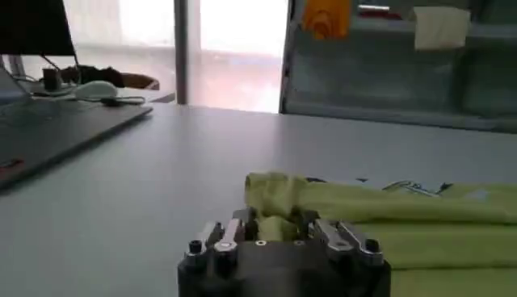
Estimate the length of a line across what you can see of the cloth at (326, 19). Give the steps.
True span ≈ 18.8 cm
Endpoints: (302, 19), (350, 19)
Span in the image = 350 - 302 = 48 px
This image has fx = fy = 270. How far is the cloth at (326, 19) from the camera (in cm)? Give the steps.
Depth = focal length × true span / span in the image = 270 × 18.8 / 48 = 105.8 cm
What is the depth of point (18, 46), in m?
0.729
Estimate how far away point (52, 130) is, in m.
0.367
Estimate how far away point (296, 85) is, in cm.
151.6
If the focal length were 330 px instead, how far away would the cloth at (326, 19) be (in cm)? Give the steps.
Depth = focal length × true span / span in the image = 330 × 18.8 / 48 = 129.2 cm
